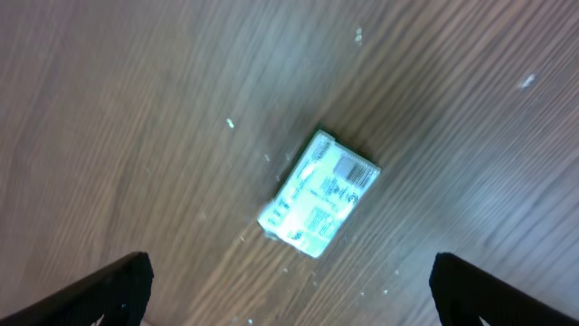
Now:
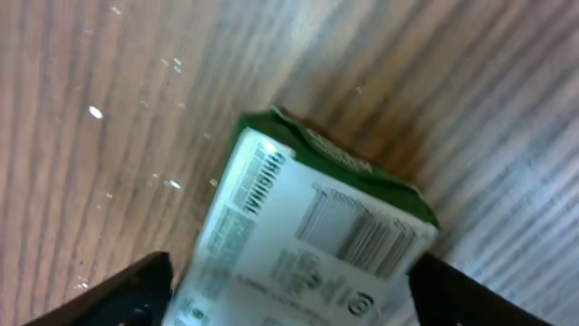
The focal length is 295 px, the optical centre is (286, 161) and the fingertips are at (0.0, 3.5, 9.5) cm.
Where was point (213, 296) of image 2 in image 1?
[294, 198]
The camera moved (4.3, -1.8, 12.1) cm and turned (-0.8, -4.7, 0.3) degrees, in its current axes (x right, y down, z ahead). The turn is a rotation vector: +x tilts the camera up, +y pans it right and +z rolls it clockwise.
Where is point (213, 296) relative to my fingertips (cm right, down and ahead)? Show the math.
Same point in image 1: (294, 198)
Lens distortion: small
Corrected for the turn = (294, 198) rotated by (0.8, 4.7, -0.3) degrees = (318, 194)
Parallax in x = 318 − 213 = 105 px
Pixels from centre = 318 − 286 = 32 px
Depth = (focal length × move right − pixels from centre × move ahead) ÷ parallax = (295 × 4.3 − 32 × 12.1) ÷ 105 = (1268.5 − 387.2) ÷ 105 = 881.3 ÷ 105 = 8.4 cm
Right of the camera = (x − centre x) × depth ÷ focal length = (213 − 286) × 8.4 ÷ 295 = -2.1 cm
Down from the camera = (y − centre y) × depth ÷ focal length = (296 − 161) × 8.4 ÷ 295 = 3.8 cm
From the fingertips = (right, down, depth) − fingertips = (-2.1, 3.8, 8.4) − (0.0, 3.5, 9.5) = (-2.1, 0.3, -1.1) cm
Would the fingertips close on that exact spot? maybe
